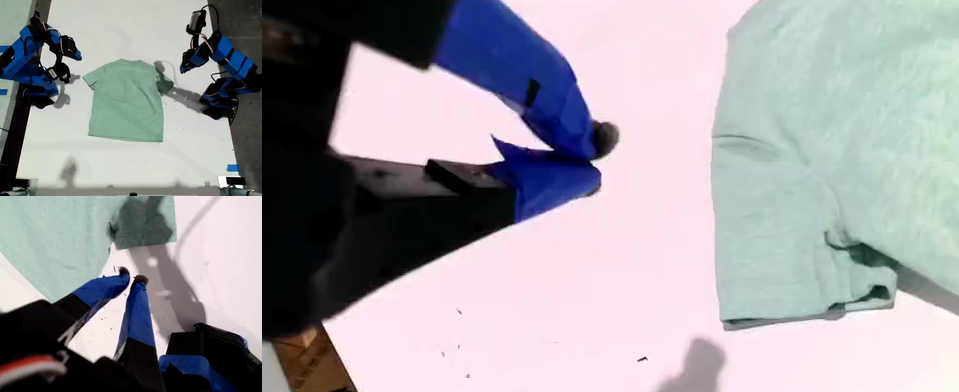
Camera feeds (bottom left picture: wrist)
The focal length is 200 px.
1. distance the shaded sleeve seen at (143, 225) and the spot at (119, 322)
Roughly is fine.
Approx. 173 millimeters.
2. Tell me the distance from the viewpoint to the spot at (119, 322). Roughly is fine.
Approx. 355 millimeters.
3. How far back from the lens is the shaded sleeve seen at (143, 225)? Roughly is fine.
Approx. 262 millimeters.
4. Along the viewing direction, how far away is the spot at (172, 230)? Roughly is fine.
Approx. 257 millimeters.
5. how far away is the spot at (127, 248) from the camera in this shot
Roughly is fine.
Approx. 289 millimeters.
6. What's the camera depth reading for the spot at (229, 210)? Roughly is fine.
Approx. 229 millimeters.
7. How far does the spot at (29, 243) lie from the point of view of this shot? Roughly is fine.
Approx. 343 millimeters.
